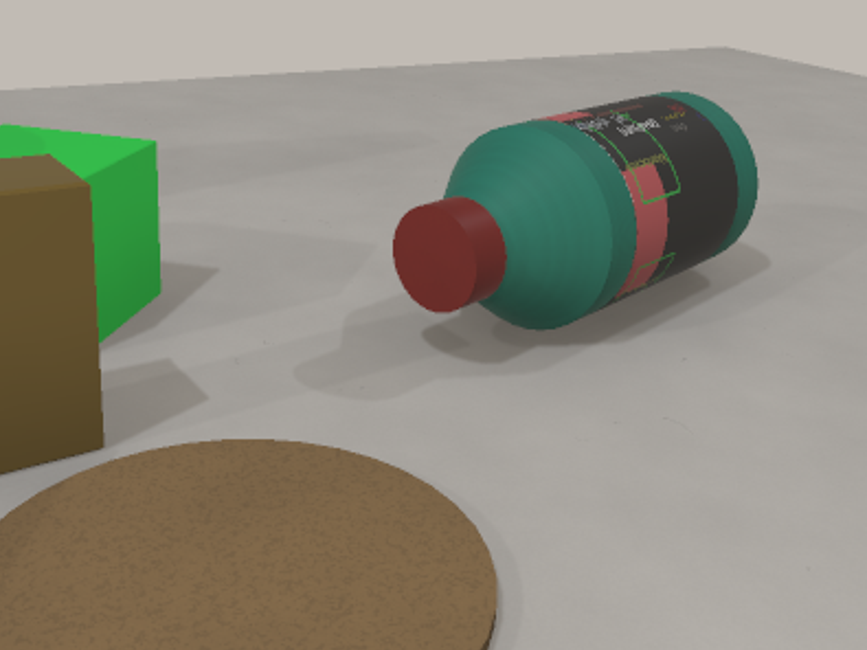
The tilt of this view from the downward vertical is 67 deg.
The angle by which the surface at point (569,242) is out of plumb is 9 deg.
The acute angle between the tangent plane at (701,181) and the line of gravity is 23 deg.
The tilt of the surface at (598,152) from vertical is 57 deg.
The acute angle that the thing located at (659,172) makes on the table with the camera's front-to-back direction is 40 deg.
